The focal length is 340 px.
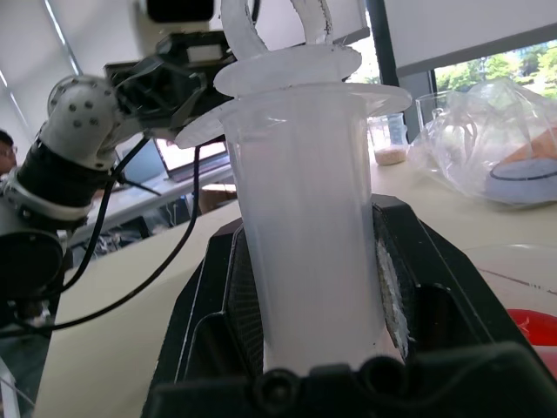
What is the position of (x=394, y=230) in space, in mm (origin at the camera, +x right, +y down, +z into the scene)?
(26, 5, 74)

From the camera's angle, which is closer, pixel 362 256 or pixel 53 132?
pixel 362 256

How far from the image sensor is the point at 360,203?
0.264ft

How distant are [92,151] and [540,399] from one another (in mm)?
290

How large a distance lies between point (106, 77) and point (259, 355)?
244 millimetres

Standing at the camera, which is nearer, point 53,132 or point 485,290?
point 485,290

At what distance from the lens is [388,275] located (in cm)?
7.5

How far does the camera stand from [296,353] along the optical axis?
0.274 ft

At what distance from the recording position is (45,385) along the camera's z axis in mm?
281

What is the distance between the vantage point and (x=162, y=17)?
182mm

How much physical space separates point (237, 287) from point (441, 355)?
0.131 ft

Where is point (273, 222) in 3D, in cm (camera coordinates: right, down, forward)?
(0.0, 0.3, 7.8)

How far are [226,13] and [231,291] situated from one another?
2.57 inches

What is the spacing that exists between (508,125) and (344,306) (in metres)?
0.467

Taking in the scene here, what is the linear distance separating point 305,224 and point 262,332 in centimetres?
2.9

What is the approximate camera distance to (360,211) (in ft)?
0.264

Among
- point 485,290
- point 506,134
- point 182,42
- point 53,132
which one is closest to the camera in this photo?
point 485,290

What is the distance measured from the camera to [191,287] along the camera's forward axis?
0.069 metres

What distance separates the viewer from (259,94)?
0.073 meters

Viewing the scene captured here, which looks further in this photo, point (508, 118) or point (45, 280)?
point (508, 118)

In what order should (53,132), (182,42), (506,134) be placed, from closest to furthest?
(182,42) < (53,132) < (506,134)

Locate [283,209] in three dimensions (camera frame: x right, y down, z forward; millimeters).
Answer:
(2, 0, 77)

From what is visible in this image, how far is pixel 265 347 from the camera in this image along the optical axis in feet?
0.277
